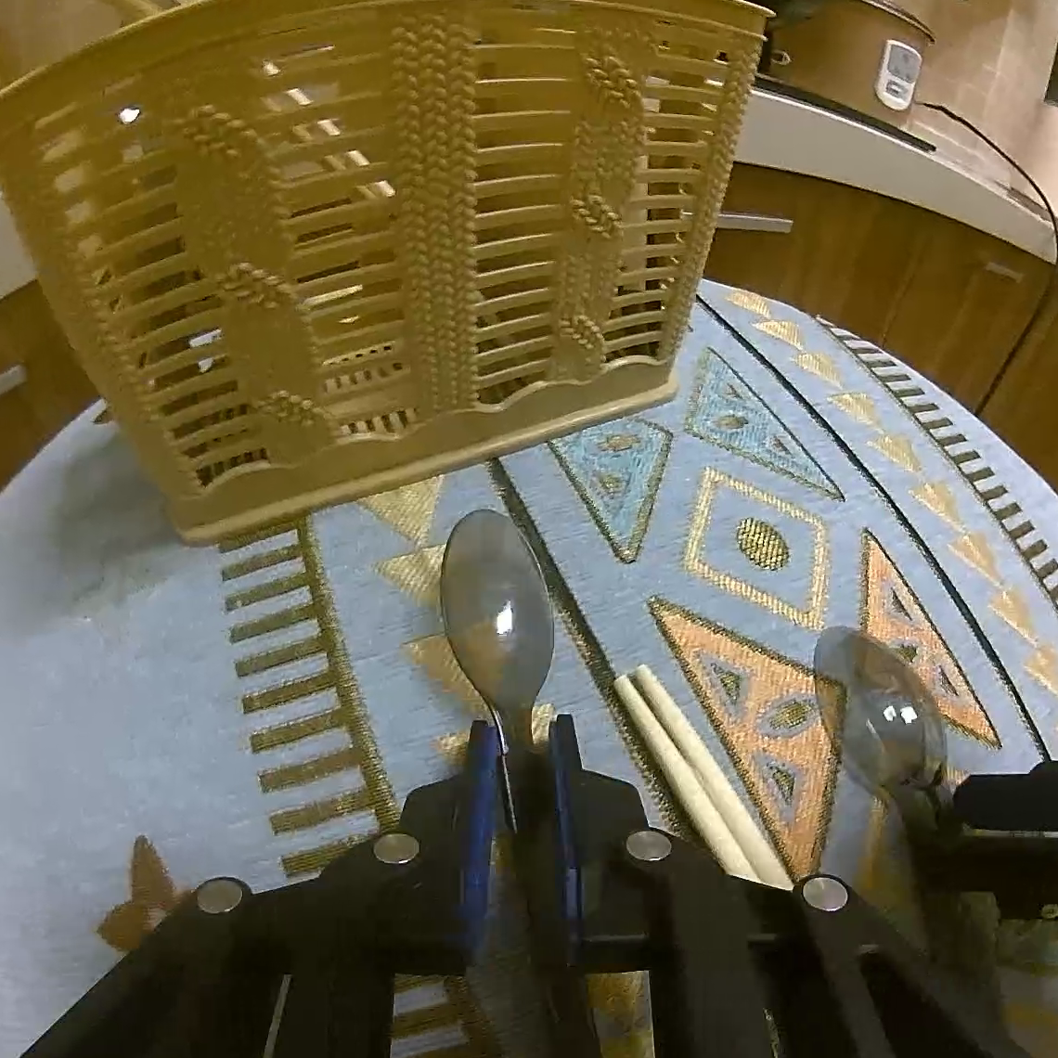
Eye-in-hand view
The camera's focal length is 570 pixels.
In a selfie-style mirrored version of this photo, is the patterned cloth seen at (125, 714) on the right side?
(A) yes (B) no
A
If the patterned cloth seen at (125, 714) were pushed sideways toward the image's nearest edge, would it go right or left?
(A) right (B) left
B
